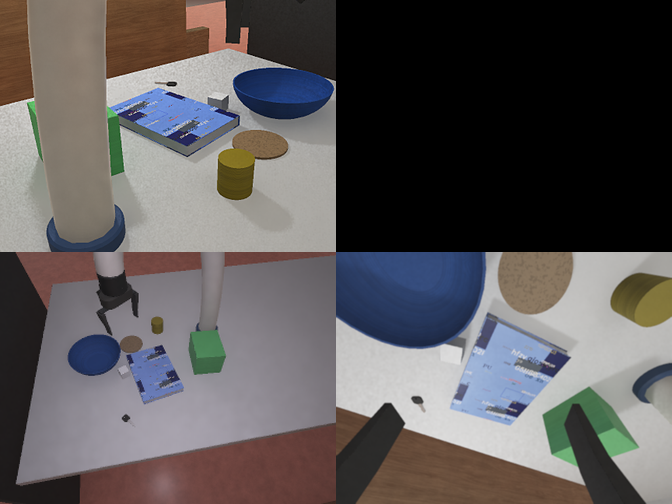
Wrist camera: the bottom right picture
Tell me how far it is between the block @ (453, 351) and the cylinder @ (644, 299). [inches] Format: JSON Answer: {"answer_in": 9.1}
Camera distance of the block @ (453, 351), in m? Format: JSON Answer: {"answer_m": 0.223}
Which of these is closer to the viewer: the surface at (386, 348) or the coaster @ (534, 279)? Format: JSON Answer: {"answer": "coaster @ (534, 279)"}
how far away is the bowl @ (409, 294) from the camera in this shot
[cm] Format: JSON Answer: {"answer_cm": 19.9}
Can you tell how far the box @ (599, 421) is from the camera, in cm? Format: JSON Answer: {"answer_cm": 25.9}
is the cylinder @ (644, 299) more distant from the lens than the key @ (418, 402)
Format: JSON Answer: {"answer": false}
